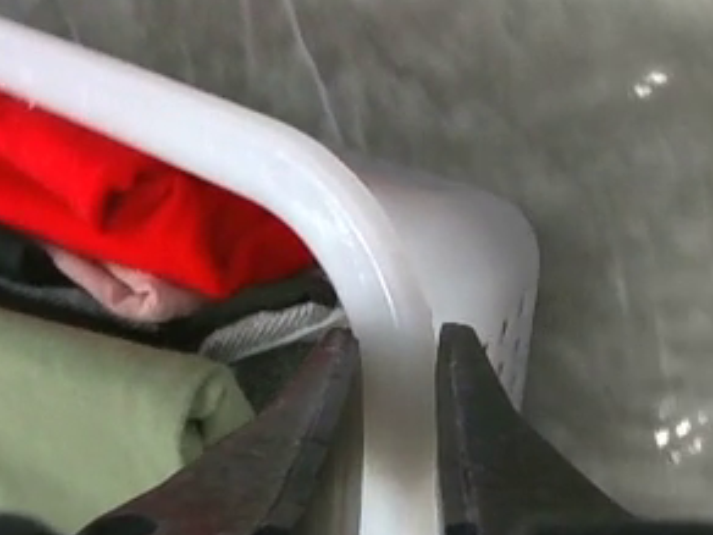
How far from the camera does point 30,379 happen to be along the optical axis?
193mm

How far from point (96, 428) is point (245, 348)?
0.035m

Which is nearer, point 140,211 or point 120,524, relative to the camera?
point 120,524

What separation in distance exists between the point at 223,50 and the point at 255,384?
0.146m

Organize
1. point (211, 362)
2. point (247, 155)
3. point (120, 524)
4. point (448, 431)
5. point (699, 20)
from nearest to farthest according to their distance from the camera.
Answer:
point (120, 524)
point (448, 431)
point (247, 155)
point (211, 362)
point (699, 20)

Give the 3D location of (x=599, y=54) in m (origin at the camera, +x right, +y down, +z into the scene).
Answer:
(0.057, -0.050, 0.221)

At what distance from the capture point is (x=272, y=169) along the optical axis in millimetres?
152

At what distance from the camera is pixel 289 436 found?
0.098 metres

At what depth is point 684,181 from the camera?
21.6cm

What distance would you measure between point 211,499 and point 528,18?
177 mm

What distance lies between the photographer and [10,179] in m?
0.186

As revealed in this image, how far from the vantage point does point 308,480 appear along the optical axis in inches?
3.45

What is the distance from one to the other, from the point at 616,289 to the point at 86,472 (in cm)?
12.8

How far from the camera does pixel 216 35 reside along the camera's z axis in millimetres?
298

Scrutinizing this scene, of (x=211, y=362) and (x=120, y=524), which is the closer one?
(x=120, y=524)

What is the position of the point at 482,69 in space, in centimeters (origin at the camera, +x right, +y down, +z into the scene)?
(3.2, -5.1, 24.2)

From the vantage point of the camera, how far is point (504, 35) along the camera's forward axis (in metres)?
0.236

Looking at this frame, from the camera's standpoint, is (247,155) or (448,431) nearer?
(448,431)

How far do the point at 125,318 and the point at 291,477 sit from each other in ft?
0.348

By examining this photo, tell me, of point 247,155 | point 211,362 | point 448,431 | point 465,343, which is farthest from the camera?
point 211,362

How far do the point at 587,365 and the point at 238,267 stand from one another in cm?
11.0

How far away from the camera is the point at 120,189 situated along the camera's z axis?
0.570 ft

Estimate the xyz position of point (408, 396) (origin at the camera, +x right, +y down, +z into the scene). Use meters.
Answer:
(0.008, 0.018, 0.138)
